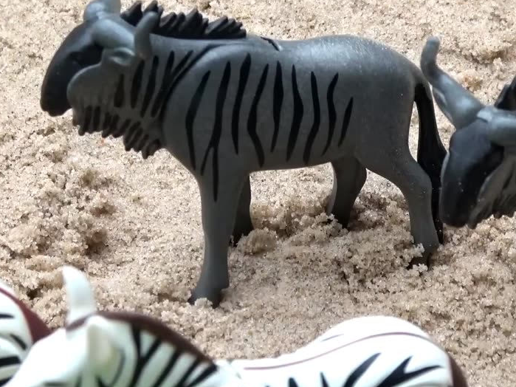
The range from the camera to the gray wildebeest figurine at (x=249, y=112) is 0.32m.
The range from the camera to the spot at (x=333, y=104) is 0.32m.
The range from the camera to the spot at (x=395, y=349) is 0.24m.
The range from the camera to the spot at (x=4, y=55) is 0.42m.
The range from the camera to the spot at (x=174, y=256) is 0.36m.
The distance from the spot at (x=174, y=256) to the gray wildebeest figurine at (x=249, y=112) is 0.06m.
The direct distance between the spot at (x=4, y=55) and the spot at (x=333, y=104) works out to 0.15m.
